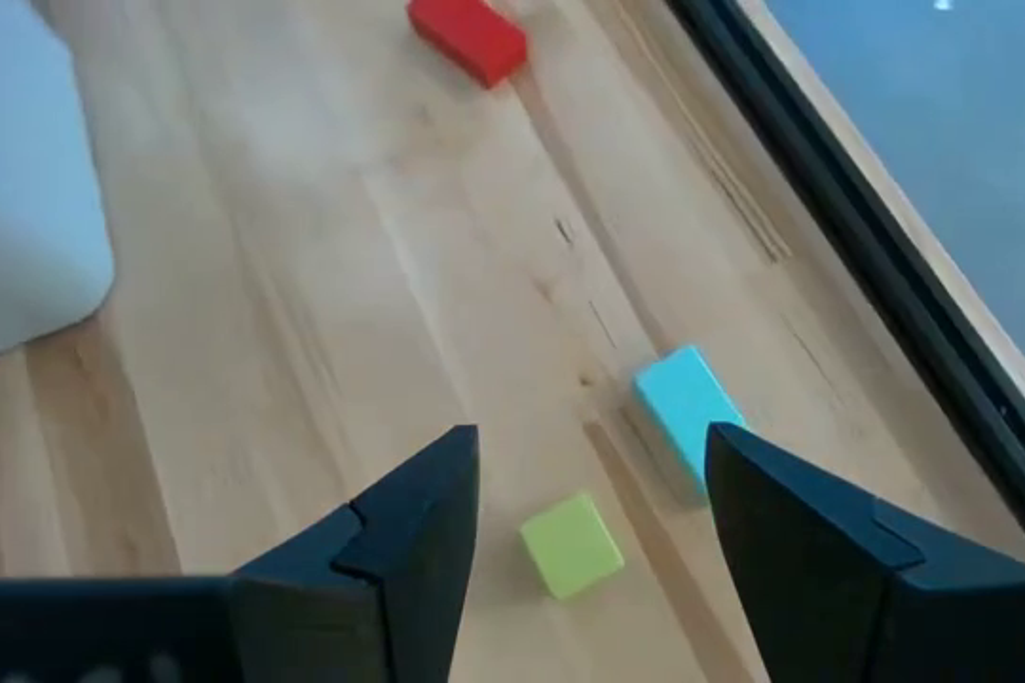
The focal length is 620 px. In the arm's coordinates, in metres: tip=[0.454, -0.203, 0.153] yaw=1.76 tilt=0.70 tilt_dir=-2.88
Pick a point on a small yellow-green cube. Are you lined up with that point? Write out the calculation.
Small yellow-green cube: at (570, 543)
Where the gripper would land if lowered straight down: (593, 506)
Error right in the picture ≈ -0.009 m
Error up in the picture ≈ -0.014 m
Picture right, in the arm's axes = (cos(yaw), sin(yaw)) = (cos(1.76), sin(1.76)) = (-0.188, 0.982)
Picture up, in the arm's axes = (-sin(yaw), cos(yaw)) = (-0.982, -0.188)
Move = error right × picture right + error up × picture up = -0.009 × (-0.188, 0.982) + (-0.014) × (-0.982, -0.188) = (0.015, -0.006) m
New position = tip + move = (0.454, -0.203) + (0.015, -0.006) = (0.469, -0.209) m
Distance to move = √(0.015² + (-0.006)²) = 0.016 m
Lined up (within 0.02 m)? 0.016 < 0.02, so yes
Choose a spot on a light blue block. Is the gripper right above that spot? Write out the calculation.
Light blue block: at (689, 412)
Where the gripper would land if lowered straight down: (593, 506)
Error right in the picture ≈ 0.041 m
Error up in the picture ≈ 0.039 m
Picture right, in the arm's axes = (cos(yaw), sin(yaw)) = (cos(1.76), sin(1.76)) = (-0.188, 0.982)
Picture up, in the arm's axes = (-sin(yaw), cos(yaw)) = (-0.982, -0.188)
Move = error right × picture right + error up × picture up = 0.041 × (-0.188, 0.982) + 0.039 × (-0.982, -0.188) = (-0.046, 0.033) m
New position = tip + move = (0.454, -0.203) + (-0.046, 0.033) = (0.408, -0.170) m
Distance to move = √((-0.046)² + 0.033²) = 0.057 m
Lined up (within 0.02 m)? 0.057 ≥ 0.02, so no
